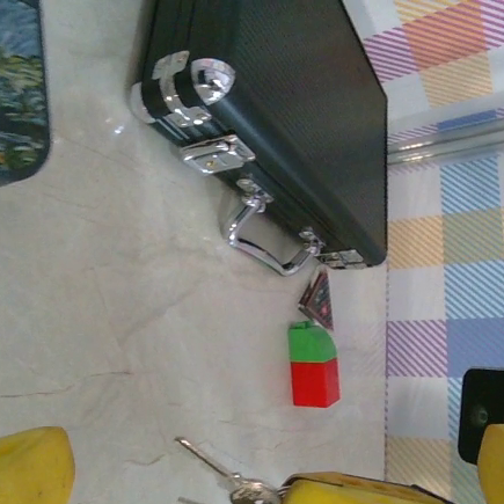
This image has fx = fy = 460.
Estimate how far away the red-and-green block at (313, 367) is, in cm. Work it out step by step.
Real span ≈ 7.5 cm
Endpoints: (310, 322), (317, 407)
Apparent span = √((317 − 310)² + (407 − 322)²) = 85 px
Depth = focal length × real span / apparent span = 460 × 7.5 / 85 = 40.6 cm
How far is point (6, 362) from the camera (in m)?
0.18
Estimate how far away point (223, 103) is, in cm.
23.0
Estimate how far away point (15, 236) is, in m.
0.19
